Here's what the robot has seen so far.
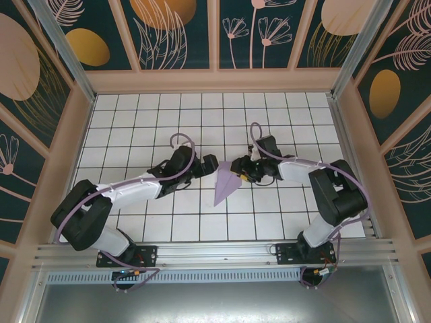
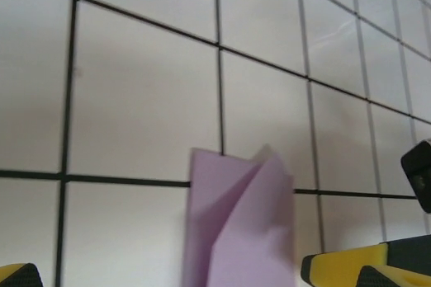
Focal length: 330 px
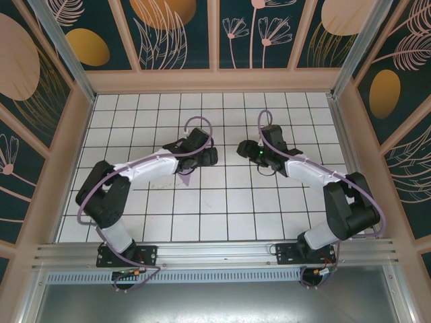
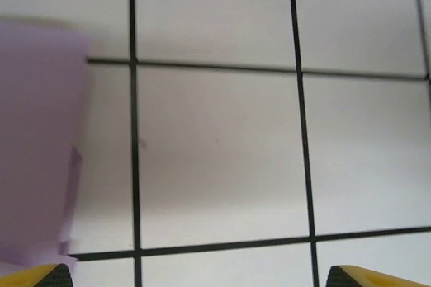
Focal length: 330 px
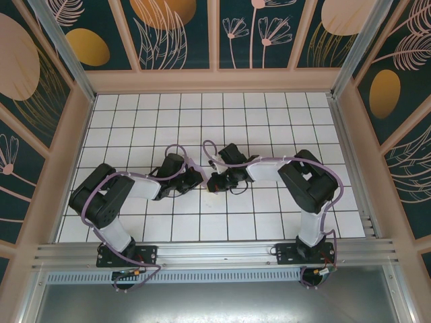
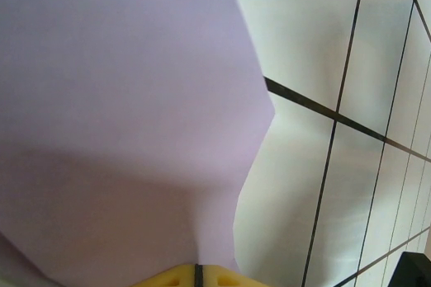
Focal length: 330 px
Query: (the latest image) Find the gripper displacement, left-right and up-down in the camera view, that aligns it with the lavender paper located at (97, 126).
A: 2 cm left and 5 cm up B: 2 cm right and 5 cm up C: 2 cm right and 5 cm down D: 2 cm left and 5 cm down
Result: A: 2 cm left and 5 cm up
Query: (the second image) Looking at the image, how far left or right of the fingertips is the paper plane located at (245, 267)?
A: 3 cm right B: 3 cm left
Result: A: 3 cm right
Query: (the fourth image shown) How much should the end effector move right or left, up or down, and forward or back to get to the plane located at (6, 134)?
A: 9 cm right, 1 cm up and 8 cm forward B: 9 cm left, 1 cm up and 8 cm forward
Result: B: 9 cm left, 1 cm up and 8 cm forward
